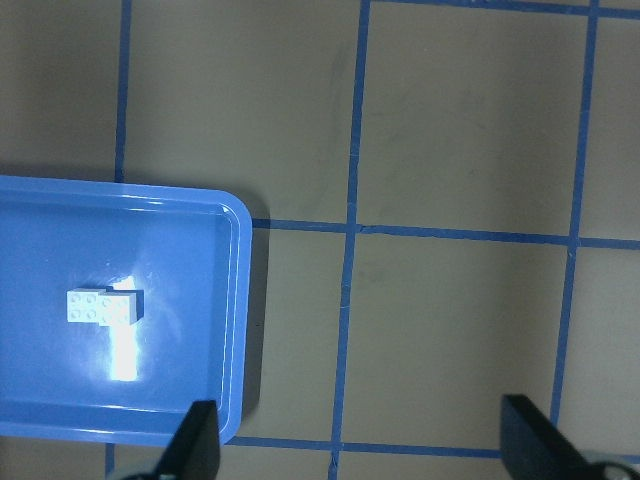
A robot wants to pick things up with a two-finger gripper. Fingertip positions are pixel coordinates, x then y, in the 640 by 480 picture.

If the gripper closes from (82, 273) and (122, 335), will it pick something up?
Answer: Yes

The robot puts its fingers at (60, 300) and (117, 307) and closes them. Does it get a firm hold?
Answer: No

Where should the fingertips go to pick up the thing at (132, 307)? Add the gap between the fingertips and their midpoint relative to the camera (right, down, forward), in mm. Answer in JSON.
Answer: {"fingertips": [[104, 330], [108, 279]], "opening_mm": 55, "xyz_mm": [-228, 69, 492]}

